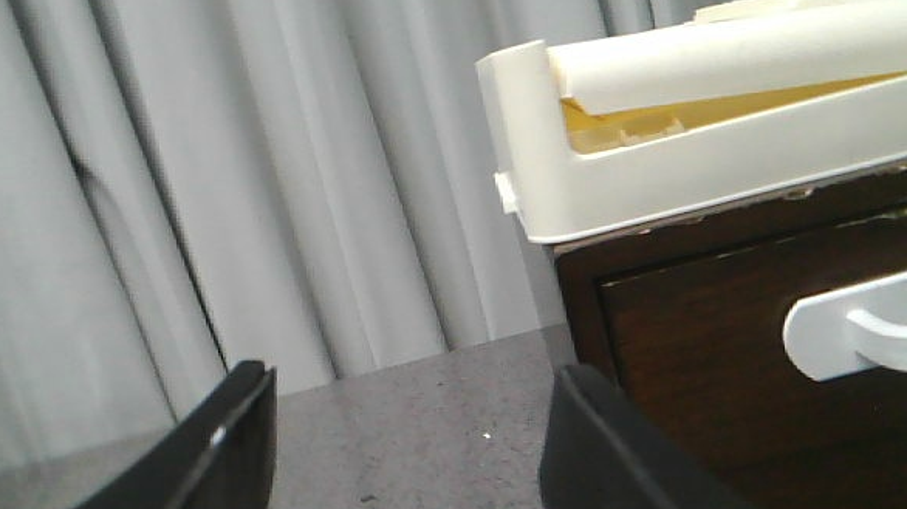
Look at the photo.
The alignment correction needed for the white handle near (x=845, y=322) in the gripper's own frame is 6 inches right and 2 inches down.
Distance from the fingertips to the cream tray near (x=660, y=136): 7 inches.
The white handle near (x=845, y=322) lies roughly 8 inches from the fingertips.
